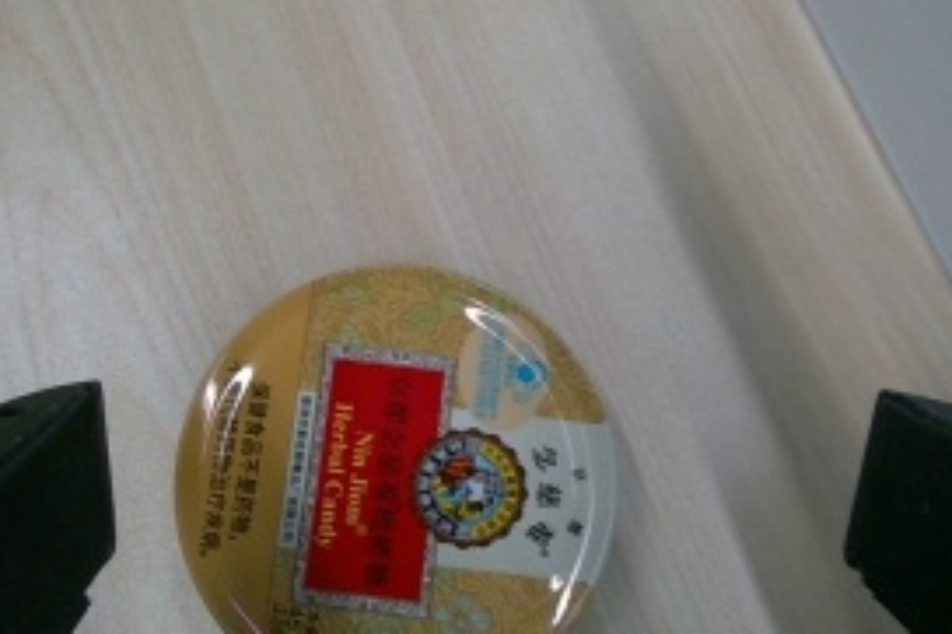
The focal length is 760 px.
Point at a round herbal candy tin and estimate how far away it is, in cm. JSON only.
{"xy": [400, 481], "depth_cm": 12.0}
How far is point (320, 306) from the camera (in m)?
0.124
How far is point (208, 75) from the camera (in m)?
0.158
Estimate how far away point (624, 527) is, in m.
0.142
